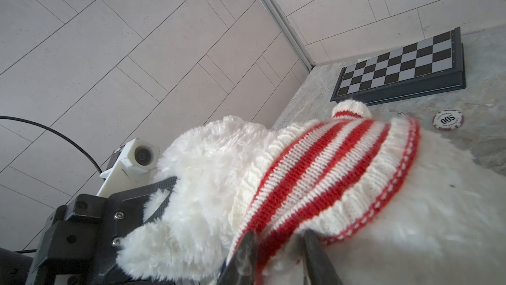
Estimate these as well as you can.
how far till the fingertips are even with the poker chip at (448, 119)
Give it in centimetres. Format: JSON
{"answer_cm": 23.8}
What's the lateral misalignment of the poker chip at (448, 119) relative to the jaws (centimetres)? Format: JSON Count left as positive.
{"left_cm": -29.0}
